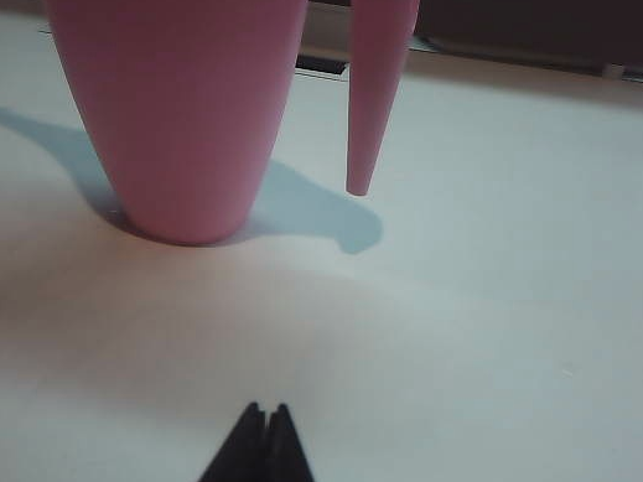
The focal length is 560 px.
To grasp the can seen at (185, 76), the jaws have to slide left.
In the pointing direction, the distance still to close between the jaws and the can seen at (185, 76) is 8 in.
